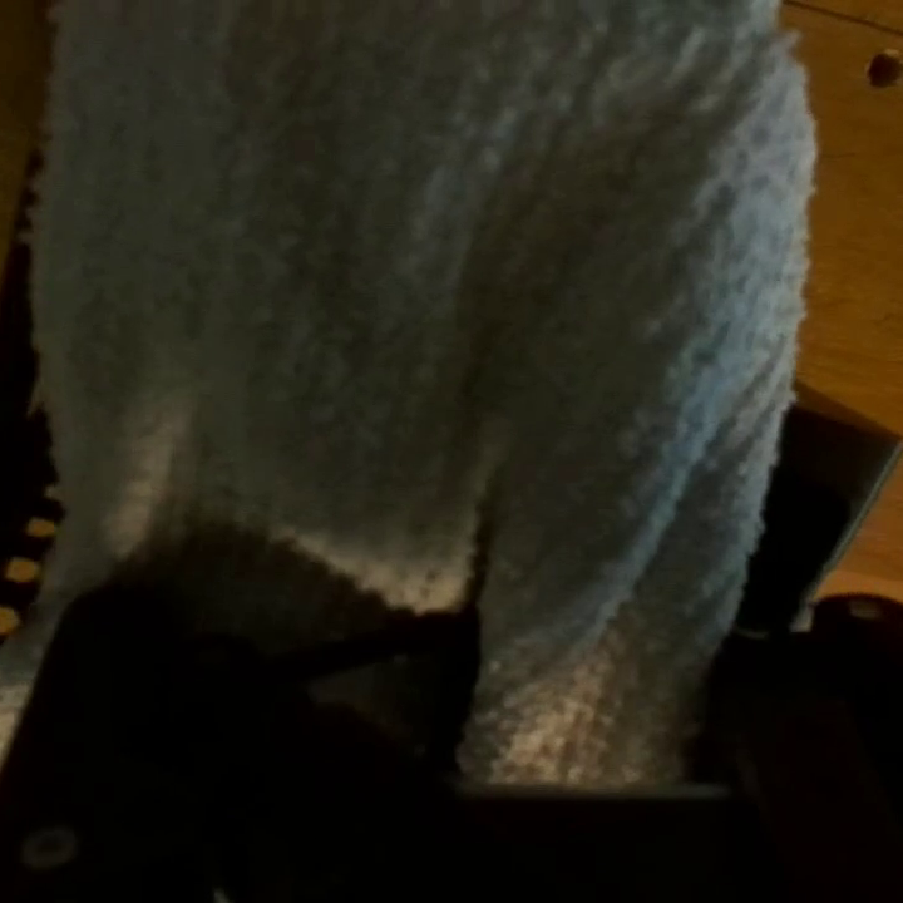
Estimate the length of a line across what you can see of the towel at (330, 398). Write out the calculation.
Real span ≈ 9.3 cm
Endpoints: (45, 398), (789, 398)
Span in the image = 789 - 45 = 744 px
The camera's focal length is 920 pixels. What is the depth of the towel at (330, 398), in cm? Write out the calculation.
Distance from the camera = focal length * real span / span in the image = 920 * 9.3 / 744 = 11.5 cm
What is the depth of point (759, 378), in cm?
11.0
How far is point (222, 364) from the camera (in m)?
0.118
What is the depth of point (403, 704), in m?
0.123
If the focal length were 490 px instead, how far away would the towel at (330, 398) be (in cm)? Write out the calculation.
Distance from the camera = focal length * real span / span in the image = 490 * 9.3 / 744 = 6.1 cm
